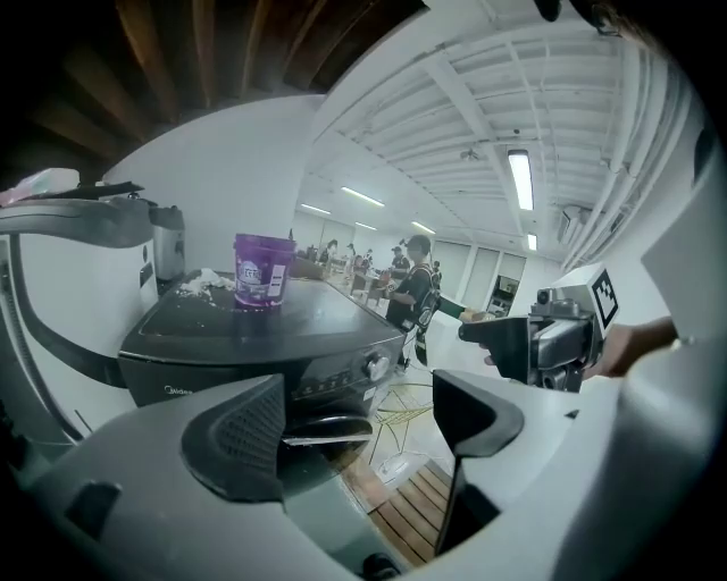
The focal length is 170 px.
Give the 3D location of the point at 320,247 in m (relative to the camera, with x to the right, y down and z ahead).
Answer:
(-1.101, -1.310, 4.901)

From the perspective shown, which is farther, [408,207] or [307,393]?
[408,207]

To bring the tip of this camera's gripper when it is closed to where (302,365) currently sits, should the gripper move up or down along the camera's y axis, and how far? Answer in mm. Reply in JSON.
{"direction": "down", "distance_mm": 69}

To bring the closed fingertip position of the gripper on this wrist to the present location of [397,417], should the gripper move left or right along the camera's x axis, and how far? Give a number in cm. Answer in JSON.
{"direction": "right", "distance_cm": 29.8}

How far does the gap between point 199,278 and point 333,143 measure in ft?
9.05

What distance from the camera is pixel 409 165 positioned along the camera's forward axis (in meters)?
2.31

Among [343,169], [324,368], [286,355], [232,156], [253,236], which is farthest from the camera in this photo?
[343,169]

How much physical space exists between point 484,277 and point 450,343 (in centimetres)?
317.0

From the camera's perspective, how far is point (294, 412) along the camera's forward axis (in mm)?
277

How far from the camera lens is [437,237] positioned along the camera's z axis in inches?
211.50

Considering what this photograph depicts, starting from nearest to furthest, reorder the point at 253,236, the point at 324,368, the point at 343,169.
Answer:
the point at 324,368
the point at 253,236
the point at 343,169

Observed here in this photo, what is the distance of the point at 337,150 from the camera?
7.402 ft

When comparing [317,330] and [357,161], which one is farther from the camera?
[357,161]

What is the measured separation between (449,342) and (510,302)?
3.26 meters

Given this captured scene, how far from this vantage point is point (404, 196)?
3573 millimetres

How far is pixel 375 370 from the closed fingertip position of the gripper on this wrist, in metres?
0.28

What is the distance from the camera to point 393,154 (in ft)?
7.05

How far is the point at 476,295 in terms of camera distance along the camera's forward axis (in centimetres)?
470.6

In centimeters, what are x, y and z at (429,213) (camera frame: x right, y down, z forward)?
(192.5, -210.9, 416.3)

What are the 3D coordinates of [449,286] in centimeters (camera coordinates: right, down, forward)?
(301.7, -18.7, 527.9)

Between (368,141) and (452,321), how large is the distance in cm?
314.3

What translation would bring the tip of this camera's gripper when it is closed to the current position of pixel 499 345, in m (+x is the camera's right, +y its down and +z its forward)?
(0.184, 0.020, 0.079)

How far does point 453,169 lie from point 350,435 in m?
3.09

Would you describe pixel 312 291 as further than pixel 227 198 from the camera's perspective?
No

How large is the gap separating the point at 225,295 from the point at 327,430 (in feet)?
1.36

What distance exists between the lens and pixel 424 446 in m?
1.01

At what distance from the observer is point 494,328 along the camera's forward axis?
0.20 metres
